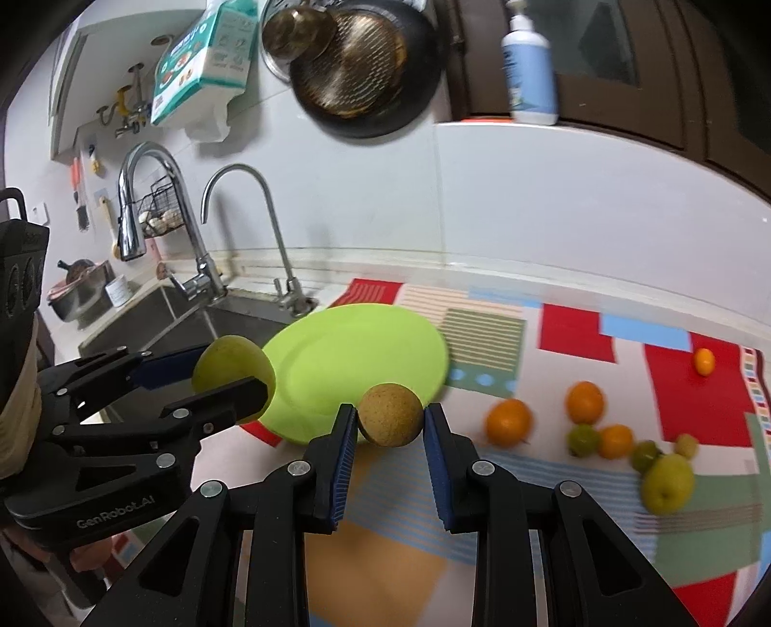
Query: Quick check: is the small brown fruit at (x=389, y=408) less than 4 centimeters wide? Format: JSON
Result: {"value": true}
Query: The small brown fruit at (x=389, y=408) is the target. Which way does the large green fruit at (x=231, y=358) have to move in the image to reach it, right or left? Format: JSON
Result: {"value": "right"}
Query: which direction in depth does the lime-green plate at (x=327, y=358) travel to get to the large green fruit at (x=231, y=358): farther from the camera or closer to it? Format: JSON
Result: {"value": "closer"}
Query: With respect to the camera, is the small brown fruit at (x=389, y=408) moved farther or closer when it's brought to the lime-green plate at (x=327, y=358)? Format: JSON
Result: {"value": "farther"}
